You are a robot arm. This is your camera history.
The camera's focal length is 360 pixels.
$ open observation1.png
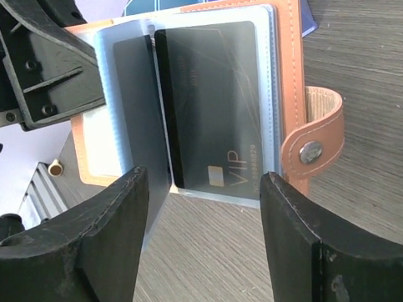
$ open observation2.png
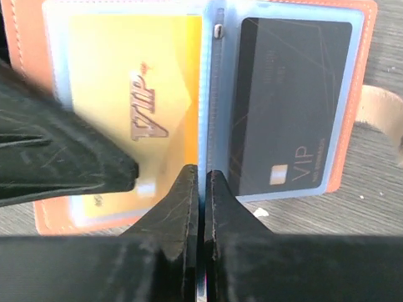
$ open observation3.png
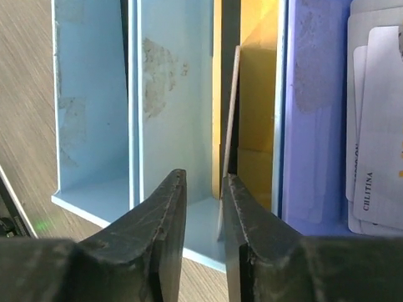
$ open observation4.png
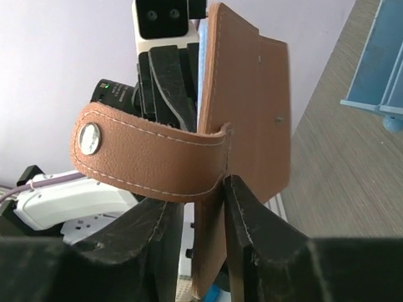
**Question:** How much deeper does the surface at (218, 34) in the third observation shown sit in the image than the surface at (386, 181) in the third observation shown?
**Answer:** approximately 4.1 cm

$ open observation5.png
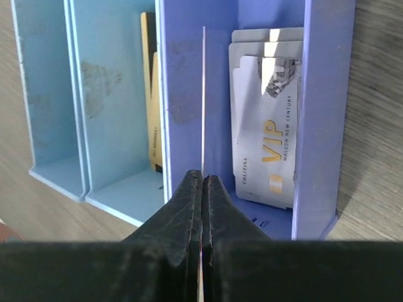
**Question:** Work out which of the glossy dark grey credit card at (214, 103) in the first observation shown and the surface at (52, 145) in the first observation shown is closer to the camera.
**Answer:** the glossy dark grey credit card at (214, 103) in the first observation shown

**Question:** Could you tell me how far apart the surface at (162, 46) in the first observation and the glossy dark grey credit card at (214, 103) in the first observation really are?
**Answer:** approximately 3.6 cm

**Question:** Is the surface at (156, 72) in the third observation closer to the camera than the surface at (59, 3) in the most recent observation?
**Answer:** yes

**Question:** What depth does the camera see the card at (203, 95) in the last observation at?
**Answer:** approximately 20.6 cm

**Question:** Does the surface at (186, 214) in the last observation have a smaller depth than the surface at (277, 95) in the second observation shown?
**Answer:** yes

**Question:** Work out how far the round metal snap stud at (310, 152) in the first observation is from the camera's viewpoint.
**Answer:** approximately 13.7 cm

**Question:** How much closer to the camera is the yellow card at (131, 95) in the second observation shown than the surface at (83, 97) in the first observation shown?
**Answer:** 7.3 cm

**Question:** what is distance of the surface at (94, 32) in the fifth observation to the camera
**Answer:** approximately 22.6 cm

